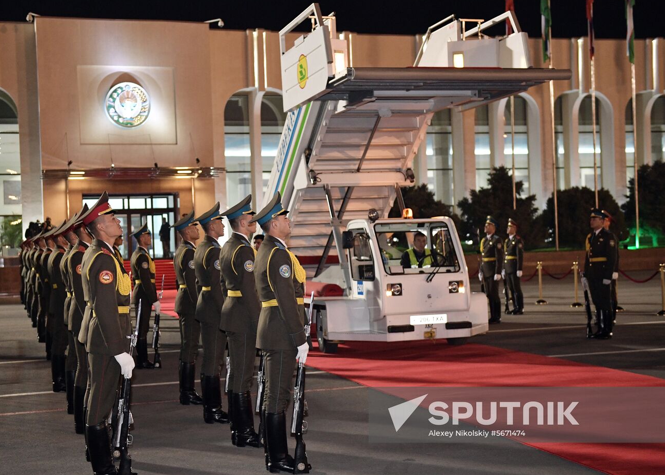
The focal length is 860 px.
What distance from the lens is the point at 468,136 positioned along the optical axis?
40816mm

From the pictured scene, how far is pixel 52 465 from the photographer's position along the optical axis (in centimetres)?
707

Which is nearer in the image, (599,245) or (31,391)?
(31,391)

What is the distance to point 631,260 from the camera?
1333 inches

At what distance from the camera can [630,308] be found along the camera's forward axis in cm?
1857

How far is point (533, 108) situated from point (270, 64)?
42.5ft

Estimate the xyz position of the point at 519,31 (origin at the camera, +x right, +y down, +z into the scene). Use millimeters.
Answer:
(2650, -2921, 12210)

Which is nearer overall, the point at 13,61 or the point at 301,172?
the point at 301,172

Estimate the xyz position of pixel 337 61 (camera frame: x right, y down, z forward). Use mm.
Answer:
(75, -2427, 11868)

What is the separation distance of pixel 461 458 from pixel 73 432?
3873 mm

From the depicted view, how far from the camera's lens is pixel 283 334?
651 cm

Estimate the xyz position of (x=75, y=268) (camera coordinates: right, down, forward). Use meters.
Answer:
(-2.24, 0.27, 7.56)

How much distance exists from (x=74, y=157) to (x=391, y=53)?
47.4 ft

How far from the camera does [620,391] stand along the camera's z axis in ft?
29.9

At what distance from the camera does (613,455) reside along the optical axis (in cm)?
669

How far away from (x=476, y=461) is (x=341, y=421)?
1.93 meters

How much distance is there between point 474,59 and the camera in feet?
40.9

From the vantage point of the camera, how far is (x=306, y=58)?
12.4m

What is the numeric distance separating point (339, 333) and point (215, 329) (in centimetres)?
399

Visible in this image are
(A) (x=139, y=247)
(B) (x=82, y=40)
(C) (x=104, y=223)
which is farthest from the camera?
(B) (x=82, y=40)

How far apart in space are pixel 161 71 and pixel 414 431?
3057cm

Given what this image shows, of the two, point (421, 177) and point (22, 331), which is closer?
point (22, 331)

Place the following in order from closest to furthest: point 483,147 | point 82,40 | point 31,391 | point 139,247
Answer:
point 31,391 → point 139,247 → point 82,40 → point 483,147
